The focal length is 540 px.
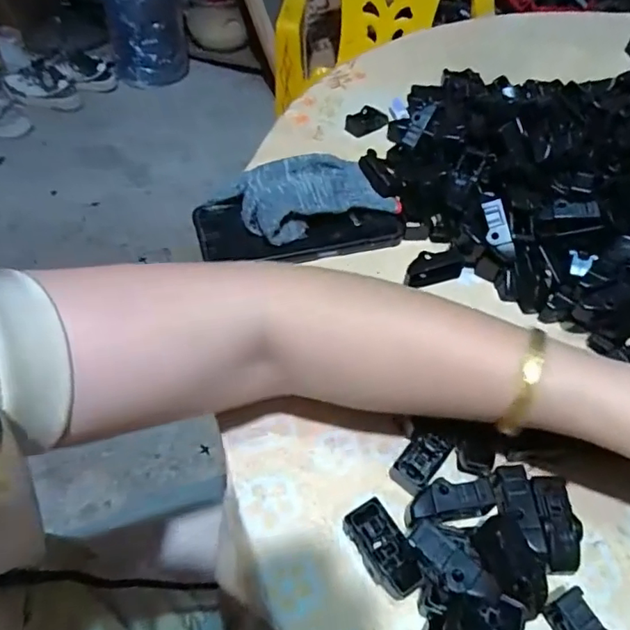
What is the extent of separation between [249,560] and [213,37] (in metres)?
2.530

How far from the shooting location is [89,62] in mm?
2237

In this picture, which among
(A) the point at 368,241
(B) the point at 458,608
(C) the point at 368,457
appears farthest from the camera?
(A) the point at 368,241

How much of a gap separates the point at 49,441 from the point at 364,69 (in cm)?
58.9

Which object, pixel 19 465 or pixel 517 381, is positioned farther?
pixel 517 381

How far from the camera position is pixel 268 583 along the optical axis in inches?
11.50

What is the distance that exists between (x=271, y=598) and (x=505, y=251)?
0.920 feet

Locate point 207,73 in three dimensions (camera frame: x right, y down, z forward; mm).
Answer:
(-475, -1080, 2415)

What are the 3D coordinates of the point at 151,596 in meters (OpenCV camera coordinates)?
(-0.141, 0.245, 0.500)

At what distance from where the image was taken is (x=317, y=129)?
56.5 centimetres

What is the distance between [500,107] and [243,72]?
2249mm

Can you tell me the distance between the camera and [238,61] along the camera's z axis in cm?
246.9

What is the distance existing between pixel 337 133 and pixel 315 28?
5.898 feet

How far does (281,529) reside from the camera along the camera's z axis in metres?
0.306

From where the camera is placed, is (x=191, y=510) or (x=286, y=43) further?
(x=286, y=43)

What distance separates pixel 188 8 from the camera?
7.334ft

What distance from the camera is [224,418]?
0.349 metres

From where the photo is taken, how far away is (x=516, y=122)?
0.439 metres

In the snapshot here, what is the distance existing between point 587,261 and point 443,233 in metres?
0.115

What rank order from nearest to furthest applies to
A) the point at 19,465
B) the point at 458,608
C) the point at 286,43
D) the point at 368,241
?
the point at 19,465, the point at 458,608, the point at 368,241, the point at 286,43

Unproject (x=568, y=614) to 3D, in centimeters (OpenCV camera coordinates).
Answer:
(12.5, 14.7, 26.3)

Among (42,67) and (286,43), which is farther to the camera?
(42,67)

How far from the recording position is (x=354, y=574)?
0.295 meters
